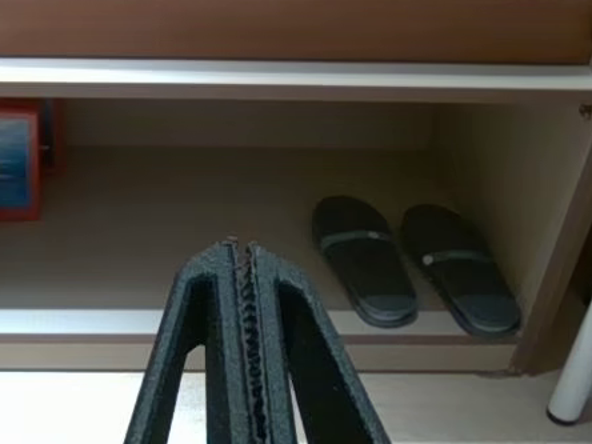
Q1. Depth reading at pixel x=402, y=327? [m] Roughly is fine. Return JSON.
A1. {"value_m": 1.2}

Q2. How far away does pixel x=282, y=118 sit from the point where this was shot? [m] Roughly is fine. Return JSON.
A2. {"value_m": 1.5}

Q3. Find the depth of pixel x=374, y=108. [m] Roughly is fine. Return JSON.
A3. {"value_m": 1.6}

Q4. How far is pixel x=34, y=416 away from pixel x=282, y=118? [m] Roughly is fine. Return JSON.
A4. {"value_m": 0.7}

Q5. Find the depth of pixel x=134, y=64. [m] Roughly is fine. Return JSON.
A5. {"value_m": 1.0}

Q6. depth check: pixel x=34, y=416 vs pixel x=71, y=262, which is farther
Return JSON.
A6. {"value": "pixel x=71, y=262"}

Q7. Depth reading at pixel x=255, y=180? [m] Roughly is fine. Return JSON.
A7. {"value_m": 1.5}

